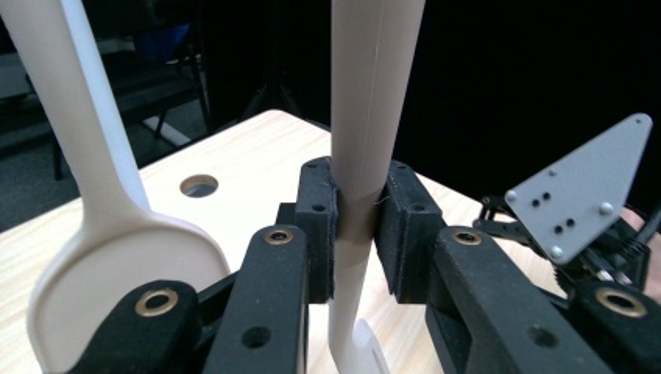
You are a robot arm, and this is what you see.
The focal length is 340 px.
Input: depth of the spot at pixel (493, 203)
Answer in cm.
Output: The spot at pixel (493, 203) sits about 29.3 centimeters away.
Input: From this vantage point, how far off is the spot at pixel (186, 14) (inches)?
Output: Roughly 43.0 inches.
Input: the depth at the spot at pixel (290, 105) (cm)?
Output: Close to 151.1 centimeters.
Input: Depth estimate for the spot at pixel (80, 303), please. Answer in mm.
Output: It's about 158 millimeters away.
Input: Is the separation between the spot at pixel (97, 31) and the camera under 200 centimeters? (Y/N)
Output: Y
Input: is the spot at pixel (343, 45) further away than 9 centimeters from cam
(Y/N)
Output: N
